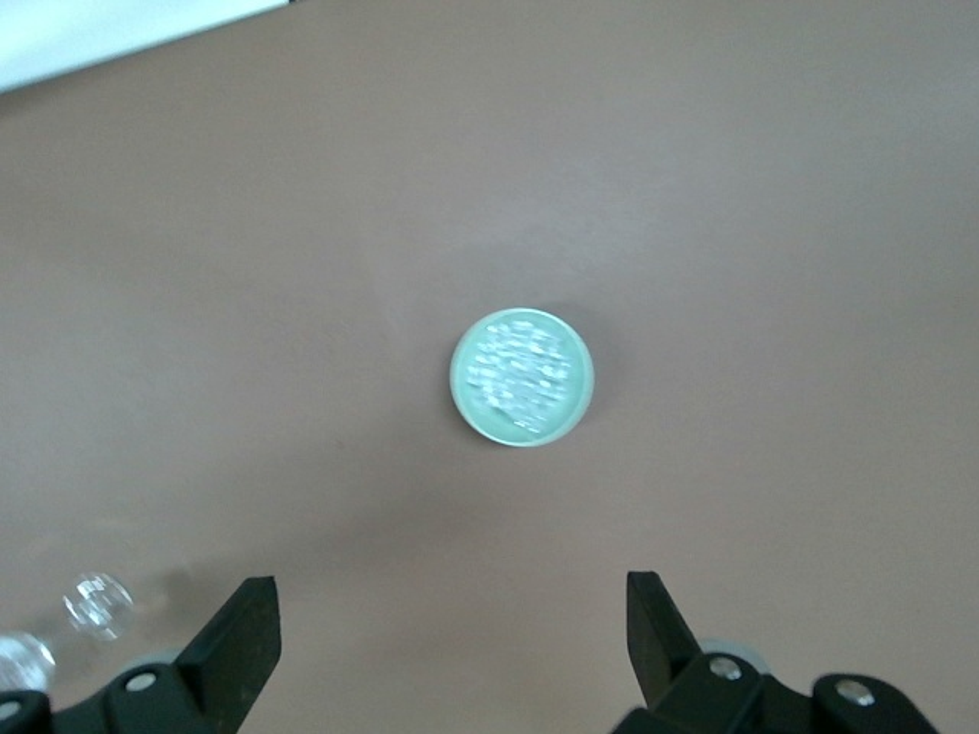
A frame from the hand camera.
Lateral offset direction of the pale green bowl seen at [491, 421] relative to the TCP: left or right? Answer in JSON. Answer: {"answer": "right"}
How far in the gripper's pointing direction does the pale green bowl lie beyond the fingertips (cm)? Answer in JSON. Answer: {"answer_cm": 43.4}
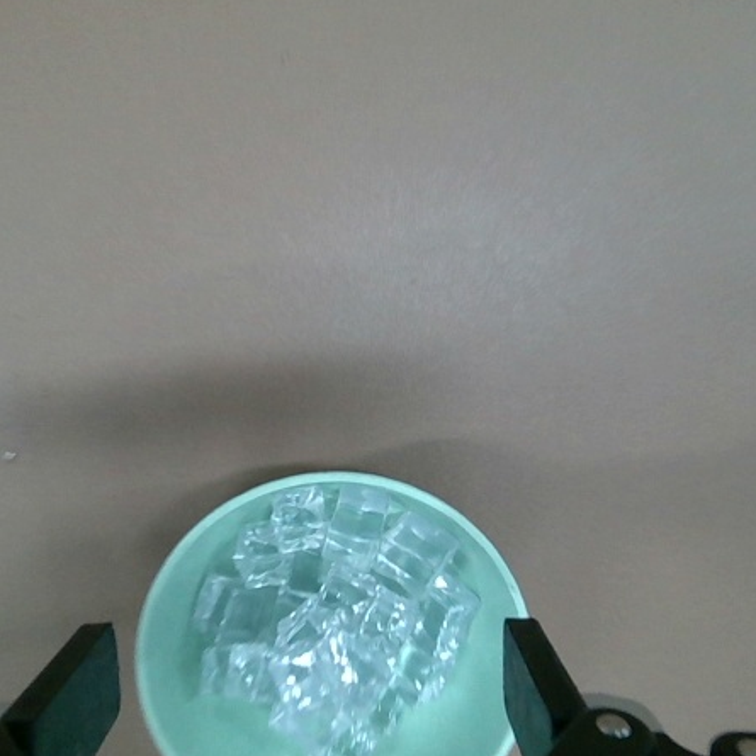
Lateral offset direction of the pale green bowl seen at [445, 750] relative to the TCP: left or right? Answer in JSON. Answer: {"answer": "right"}
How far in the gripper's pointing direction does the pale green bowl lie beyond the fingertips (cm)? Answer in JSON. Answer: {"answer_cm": 6.5}
